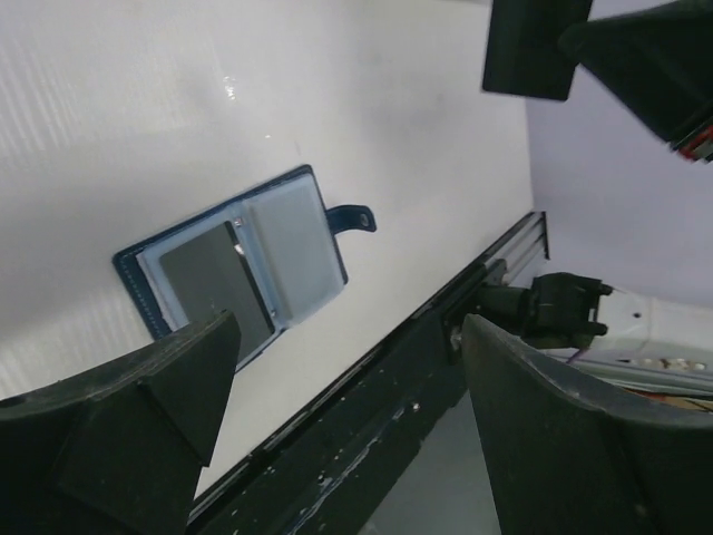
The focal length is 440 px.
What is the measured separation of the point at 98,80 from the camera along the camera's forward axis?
217 mm

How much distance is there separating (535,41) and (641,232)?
1.902 feet

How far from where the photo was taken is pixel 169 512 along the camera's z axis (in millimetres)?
98

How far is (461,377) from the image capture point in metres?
0.556

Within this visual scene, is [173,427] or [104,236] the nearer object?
[173,427]

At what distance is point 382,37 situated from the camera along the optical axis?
0.396 m

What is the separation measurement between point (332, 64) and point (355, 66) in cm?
3.0

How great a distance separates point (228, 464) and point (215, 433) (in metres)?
0.186

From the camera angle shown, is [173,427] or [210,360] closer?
[173,427]

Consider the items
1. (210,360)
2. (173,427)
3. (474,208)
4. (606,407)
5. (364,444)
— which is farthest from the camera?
(474,208)

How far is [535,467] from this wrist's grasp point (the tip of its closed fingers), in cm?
7.9

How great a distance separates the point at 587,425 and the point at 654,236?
0.773 metres

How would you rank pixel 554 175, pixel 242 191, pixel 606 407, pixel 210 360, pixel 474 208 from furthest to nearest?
pixel 554 175, pixel 474 208, pixel 242 191, pixel 210 360, pixel 606 407

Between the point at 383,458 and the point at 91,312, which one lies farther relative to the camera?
the point at 383,458

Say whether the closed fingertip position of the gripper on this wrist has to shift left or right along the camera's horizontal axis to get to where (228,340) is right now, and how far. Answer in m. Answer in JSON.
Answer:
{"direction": "left", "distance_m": 0.037}

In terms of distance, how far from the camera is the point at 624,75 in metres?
0.232

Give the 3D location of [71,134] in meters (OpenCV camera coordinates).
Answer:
(-0.140, -0.067, 0.209)

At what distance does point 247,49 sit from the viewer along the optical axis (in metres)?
0.285

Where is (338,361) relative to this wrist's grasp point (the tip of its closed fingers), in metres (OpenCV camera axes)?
(-0.015, 0.060, 0.221)

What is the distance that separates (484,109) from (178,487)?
1.896 ft

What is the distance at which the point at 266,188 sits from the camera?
0.971ft

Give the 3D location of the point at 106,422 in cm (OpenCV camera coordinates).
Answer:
(-4.3, 2.6, 7.3)

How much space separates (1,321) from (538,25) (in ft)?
1.026

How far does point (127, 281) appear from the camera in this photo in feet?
0.759

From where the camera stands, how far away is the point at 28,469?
0.057 m

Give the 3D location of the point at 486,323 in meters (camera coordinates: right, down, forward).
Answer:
(0.037, 0.015, 0.127)

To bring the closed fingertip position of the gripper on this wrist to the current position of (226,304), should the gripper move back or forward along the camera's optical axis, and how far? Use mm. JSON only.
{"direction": "forward", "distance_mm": 122}
